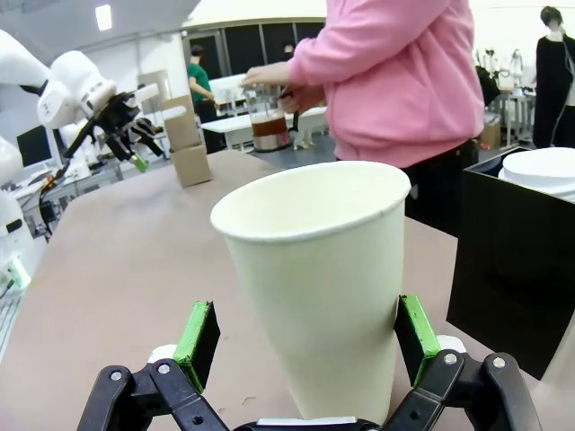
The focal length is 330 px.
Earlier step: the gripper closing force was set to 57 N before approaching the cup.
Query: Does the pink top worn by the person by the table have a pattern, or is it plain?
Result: The pink top looks plain, with no pattern on it.
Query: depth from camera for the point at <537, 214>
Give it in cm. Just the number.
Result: 16.2
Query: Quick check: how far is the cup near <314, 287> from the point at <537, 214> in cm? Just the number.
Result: 16.0
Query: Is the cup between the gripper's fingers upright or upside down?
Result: Upright, with its rim at the top
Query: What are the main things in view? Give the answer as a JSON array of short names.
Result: ["paper cup", "gripper fingers", "table", "black box", "white lids or cups", "glass pot", "cardboard boxes", "white robot arm", "people"]
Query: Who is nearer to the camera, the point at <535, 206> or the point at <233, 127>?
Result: point at <535, 206>
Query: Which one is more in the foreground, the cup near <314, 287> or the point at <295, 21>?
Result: cup near <314, 287>
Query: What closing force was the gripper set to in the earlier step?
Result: 57 N
